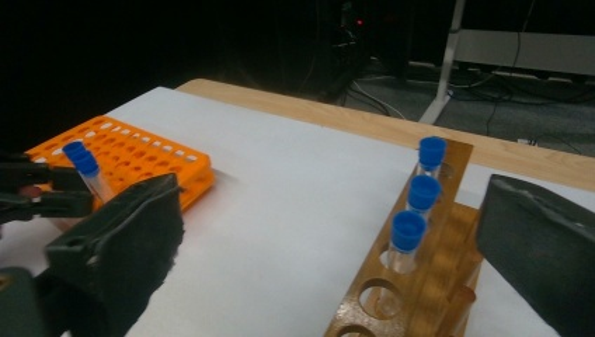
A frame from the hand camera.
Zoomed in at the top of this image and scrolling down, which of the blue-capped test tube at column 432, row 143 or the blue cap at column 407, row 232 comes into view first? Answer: the blue-capped test tube
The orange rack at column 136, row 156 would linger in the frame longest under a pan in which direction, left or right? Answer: left
